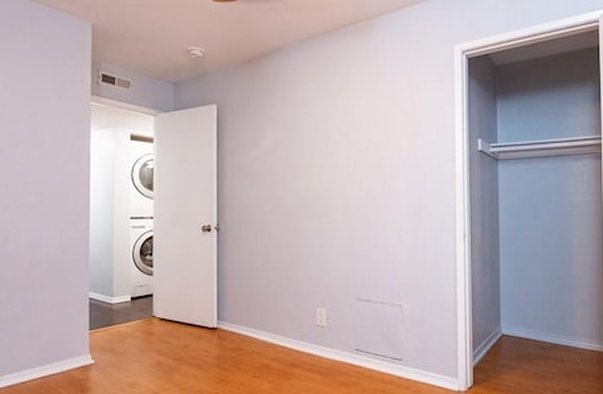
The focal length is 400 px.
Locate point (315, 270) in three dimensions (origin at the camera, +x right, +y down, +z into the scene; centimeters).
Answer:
(11, 56, 305)

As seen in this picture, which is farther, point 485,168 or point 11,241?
point 485,168

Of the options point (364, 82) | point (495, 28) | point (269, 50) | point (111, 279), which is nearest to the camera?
point (495, 28)

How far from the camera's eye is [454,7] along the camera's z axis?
2.45 metres

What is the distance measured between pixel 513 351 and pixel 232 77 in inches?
129

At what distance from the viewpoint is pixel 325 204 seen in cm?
300

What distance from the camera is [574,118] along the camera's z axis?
10.6 feet

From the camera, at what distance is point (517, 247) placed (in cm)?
343

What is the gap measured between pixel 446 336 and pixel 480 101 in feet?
5.92

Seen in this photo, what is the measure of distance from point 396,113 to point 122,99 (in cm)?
258

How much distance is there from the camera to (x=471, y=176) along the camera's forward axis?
105 inches

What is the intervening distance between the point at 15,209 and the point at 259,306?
1862 mm

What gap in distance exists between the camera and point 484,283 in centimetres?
301

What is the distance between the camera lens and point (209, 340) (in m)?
3.34

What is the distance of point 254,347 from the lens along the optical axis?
3.16m

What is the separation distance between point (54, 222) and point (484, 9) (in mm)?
3018

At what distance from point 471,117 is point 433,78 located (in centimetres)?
51

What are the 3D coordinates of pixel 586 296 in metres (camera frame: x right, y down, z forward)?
(2.26, 0.79, 3.09)

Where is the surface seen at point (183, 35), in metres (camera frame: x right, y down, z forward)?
(-0.88, -1.22, 3.07)

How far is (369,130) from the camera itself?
9.10 ft

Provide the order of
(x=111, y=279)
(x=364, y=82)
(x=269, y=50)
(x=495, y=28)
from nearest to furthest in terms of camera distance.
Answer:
(x=495, y=28) → (x=364, y=82) → (x=269, y=50) → (x=111, y=279)

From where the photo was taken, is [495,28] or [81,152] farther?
[81,152]

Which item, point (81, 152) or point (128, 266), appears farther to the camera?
point (128, 266)
